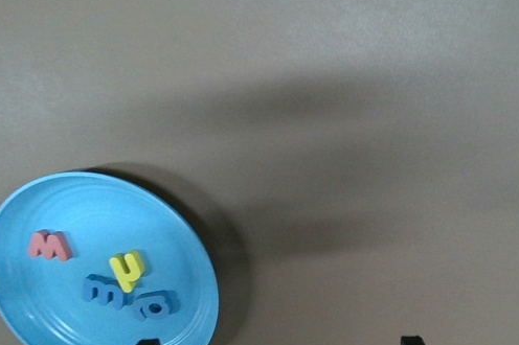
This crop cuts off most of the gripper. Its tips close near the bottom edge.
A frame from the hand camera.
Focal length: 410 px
1. What's the left-right separation from the fingertips to the blue plate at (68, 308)?
A: 203 mm left
B: 203 mm right
A
2. Is the gripper going to be short of the blue plate even after moving 400 mm in the direction it points?
A: Yes
B: No
B
